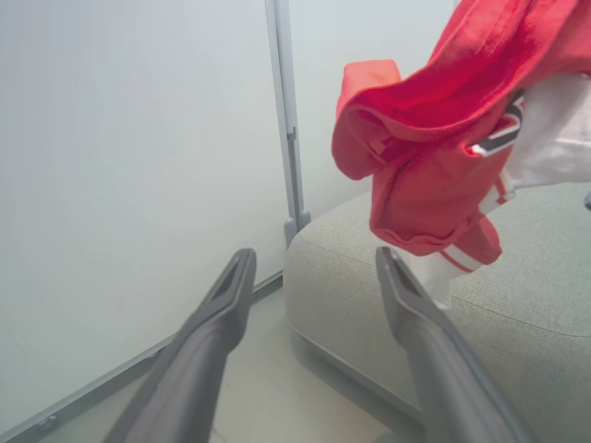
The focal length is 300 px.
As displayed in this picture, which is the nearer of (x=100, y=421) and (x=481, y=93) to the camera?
(x=481, y=93)

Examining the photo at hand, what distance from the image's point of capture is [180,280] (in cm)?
74.9

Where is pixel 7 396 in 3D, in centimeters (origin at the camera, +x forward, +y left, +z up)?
(55.0, 53.4, -32.4)

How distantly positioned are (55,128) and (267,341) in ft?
2.124

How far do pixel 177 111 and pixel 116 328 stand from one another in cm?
48.5

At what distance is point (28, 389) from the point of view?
57.2 centimetres

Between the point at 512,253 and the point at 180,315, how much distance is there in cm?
73.2

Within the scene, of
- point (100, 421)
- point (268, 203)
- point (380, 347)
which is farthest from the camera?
point (268, 203)

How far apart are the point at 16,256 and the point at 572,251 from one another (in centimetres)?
89.1

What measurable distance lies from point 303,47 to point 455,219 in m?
0.854

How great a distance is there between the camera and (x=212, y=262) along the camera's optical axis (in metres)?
0.804

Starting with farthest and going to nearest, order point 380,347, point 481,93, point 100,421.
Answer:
point 100,421 > point 380,347 > point 481,93

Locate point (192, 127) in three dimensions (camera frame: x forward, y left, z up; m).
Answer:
(0.686, 0.223, 0.207)

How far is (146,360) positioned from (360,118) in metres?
0.882

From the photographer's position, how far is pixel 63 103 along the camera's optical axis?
52.4 centimetres

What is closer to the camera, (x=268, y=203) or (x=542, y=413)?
(x=542, y=413)

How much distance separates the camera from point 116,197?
0.612 meters

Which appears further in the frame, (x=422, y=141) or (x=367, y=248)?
(x=367, y=248)

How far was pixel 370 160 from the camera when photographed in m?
0.136

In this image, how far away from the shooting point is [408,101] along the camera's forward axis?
0.374ft

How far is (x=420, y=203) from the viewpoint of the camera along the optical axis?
0.454 feet

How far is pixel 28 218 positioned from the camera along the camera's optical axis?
52.4 centimetres

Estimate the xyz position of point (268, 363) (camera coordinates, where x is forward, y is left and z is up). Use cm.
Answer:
(73.9, 6.6, -35.6)
